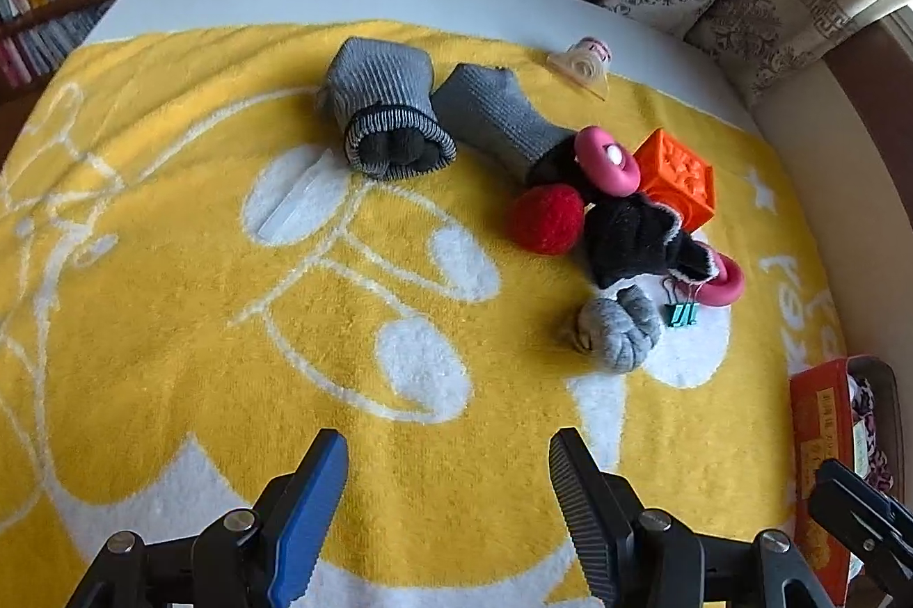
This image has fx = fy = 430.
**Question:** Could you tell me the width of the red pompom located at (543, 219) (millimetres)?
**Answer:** 42 mm

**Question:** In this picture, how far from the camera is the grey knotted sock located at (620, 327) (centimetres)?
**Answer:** Maybe 19.8 cm.

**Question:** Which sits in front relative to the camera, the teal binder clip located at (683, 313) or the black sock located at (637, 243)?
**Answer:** The black sock sits closer.

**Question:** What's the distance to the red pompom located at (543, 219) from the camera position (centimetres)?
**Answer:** It's about 21.4 cm away.

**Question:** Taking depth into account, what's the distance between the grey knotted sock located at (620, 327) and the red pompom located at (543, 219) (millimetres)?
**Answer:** ~68 mm

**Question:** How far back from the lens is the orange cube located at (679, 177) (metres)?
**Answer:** About 0.238 m from the camera.

